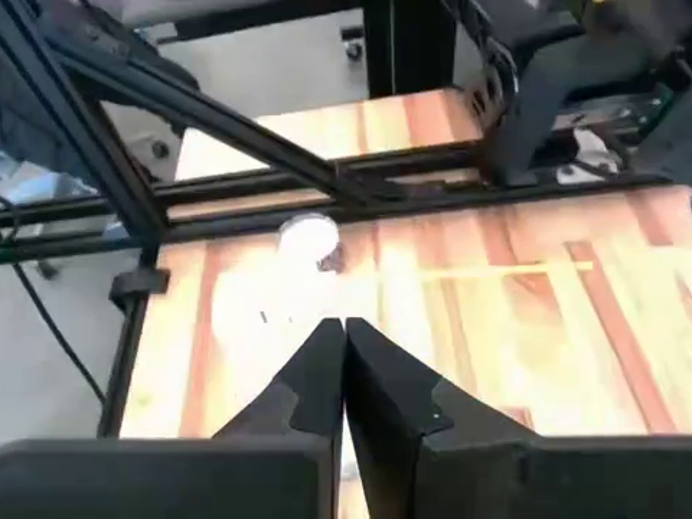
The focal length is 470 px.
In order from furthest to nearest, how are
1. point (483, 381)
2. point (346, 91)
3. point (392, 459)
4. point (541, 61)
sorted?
point (346, 91), point (483, 381), point (541, 61), point (392, 459)

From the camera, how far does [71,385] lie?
121.0cm

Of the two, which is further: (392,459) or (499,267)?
(499,267)

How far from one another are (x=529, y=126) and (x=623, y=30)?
0.155 ft

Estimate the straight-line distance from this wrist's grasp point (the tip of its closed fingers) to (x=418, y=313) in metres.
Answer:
0.29

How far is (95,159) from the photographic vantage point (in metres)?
0.37

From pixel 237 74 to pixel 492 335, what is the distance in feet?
6.38

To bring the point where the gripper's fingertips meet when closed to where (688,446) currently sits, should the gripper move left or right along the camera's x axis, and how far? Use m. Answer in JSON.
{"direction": "right", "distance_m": 0.026}

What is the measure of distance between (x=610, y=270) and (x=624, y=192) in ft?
0.29

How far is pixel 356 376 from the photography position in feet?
0.28

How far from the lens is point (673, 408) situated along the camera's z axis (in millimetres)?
333

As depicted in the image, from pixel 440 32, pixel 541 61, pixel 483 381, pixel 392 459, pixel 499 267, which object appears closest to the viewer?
pixel 392 459

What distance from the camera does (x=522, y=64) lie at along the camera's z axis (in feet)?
1.11

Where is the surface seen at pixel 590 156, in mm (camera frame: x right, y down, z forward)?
(219, -93, 443)

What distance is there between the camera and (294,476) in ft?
0.11

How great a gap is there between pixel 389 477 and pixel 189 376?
13.62 inches

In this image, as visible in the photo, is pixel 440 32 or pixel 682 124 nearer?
pixel 682 124

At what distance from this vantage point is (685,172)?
21.6 centimetres

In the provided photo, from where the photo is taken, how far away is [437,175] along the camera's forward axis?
0.47 meters

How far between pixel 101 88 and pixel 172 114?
53mm

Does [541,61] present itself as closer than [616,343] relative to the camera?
Yes

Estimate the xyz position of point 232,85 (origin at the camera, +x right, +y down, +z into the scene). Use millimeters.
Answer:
(-485, -742, 1962)

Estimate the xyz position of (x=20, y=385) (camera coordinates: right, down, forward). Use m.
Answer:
(-0.915, 0.356, 1.228)

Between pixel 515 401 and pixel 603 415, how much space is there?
0.06 m

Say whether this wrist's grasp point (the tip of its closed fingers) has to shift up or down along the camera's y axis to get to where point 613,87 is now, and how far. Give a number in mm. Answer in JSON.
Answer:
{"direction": "up", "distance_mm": 88}

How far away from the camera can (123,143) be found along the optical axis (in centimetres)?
38.1

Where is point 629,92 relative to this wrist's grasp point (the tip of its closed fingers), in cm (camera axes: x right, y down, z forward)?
(11.3, -8.6, 8.9)
